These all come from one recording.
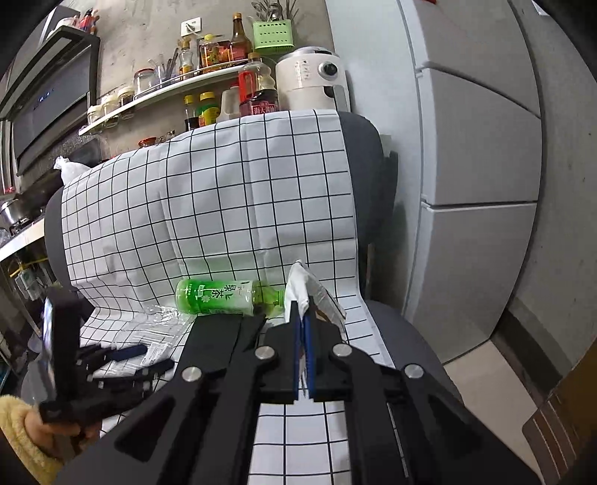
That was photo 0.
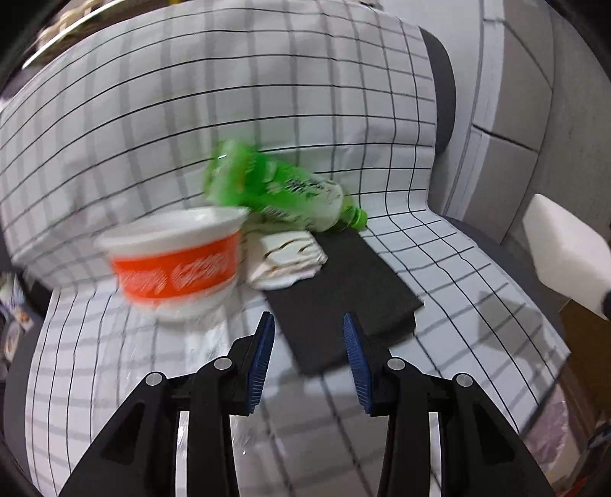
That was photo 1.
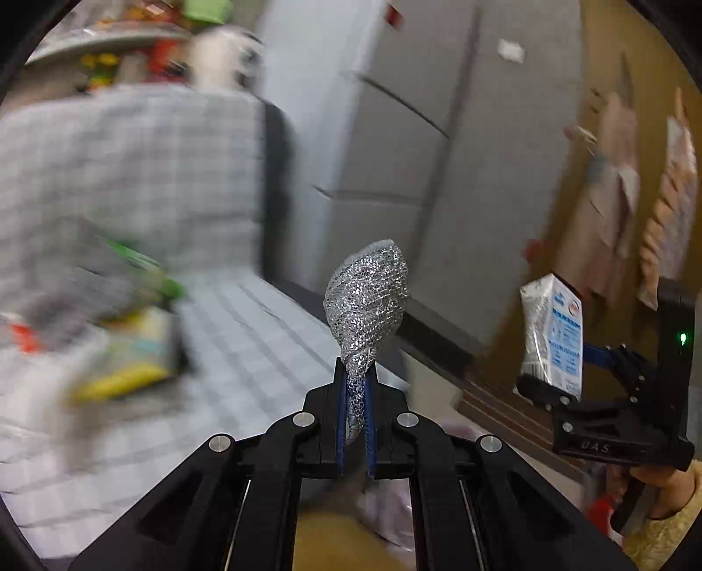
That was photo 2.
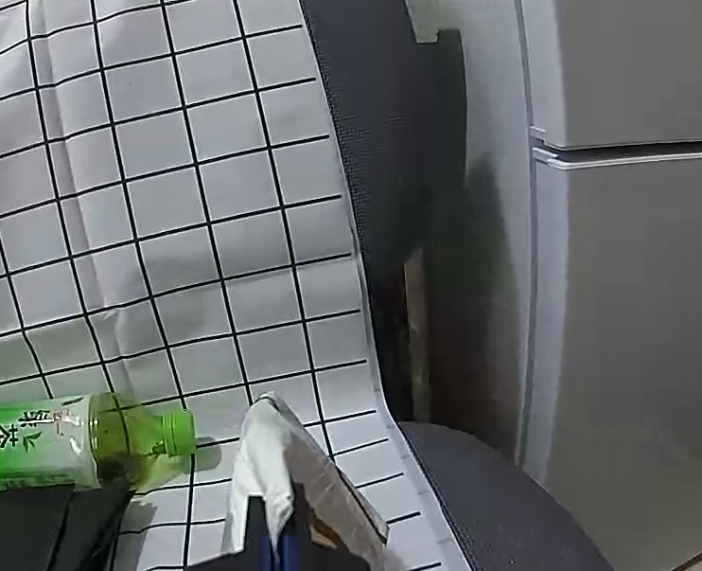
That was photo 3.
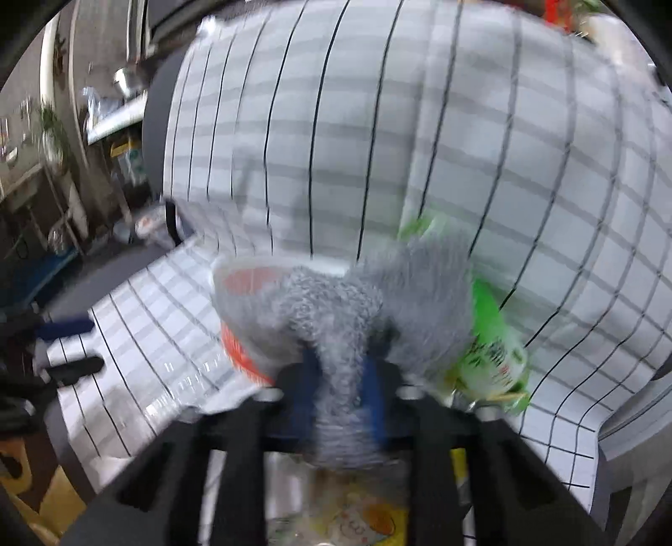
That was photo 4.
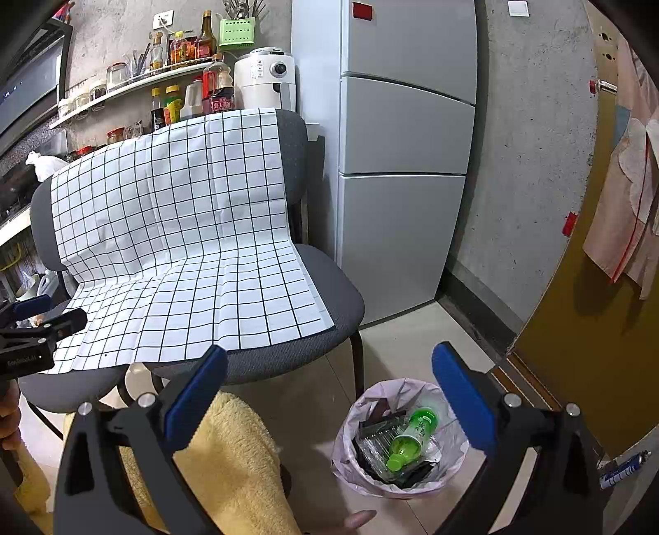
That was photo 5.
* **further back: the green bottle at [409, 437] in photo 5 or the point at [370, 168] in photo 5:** point at [370, 168] in photo 5
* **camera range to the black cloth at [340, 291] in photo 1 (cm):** 18.6
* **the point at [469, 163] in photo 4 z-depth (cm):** 14.3
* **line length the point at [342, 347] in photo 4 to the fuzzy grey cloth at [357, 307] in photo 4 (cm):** 2.4
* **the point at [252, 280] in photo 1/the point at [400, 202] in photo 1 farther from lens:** point at [400, 202] in photo 1
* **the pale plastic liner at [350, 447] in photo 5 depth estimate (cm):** 39.1
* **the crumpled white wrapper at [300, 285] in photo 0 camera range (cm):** 13.3
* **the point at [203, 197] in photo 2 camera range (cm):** 36.1
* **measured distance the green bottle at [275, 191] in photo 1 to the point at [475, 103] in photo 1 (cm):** 44.5
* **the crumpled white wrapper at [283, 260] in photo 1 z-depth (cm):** 21.3
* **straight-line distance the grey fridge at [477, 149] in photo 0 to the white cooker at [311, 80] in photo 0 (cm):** 45.7
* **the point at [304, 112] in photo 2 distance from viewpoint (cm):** 51.2
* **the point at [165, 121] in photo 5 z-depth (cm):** 67.2
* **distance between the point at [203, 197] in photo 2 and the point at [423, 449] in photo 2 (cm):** 44.1
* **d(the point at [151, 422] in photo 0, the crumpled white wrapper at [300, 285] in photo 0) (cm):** 10.5
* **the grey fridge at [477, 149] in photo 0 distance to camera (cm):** 31.2
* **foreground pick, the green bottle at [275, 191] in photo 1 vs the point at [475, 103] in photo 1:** green bottle at [275, 191] in photo 1
